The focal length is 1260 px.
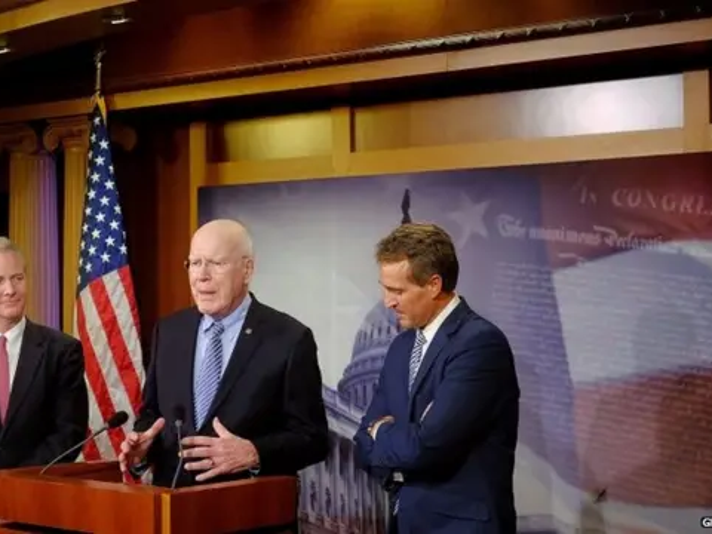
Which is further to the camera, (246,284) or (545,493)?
(545,493)

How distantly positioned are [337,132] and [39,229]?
1664 millimetres

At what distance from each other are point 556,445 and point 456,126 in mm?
1271

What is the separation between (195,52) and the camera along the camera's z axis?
17.6ft

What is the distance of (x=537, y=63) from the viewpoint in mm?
4403

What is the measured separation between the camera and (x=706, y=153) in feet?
13.8

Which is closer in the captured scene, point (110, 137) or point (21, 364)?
point (21, 364)

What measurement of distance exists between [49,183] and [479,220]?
2281mm

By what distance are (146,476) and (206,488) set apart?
2.05ft

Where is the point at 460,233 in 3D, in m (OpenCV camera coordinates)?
(0.39, -0.13, 4.77)

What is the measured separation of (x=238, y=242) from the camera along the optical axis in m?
3.19

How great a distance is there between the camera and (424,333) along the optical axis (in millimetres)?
3170

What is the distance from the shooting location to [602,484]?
14.6ft

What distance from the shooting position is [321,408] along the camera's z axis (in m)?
3.27

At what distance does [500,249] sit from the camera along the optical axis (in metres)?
4.69

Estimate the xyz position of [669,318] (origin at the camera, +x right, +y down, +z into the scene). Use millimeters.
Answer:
(1056, 172, 4287)

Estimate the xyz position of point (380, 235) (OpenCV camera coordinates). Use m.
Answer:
(0.10, -0.13, 4.99)

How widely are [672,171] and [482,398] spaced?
5.33 feet

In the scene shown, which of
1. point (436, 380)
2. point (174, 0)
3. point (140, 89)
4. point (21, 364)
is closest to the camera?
point (436, 380)

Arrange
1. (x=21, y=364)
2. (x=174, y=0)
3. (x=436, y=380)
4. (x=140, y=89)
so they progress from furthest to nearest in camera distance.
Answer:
(x=140, y=89)
(x=174, y=0)
(x=21, y=364)
(x=436, y=380)

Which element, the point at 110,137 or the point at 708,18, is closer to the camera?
the point at 708,18

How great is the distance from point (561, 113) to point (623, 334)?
33.4 inches

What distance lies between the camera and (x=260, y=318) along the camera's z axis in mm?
3242
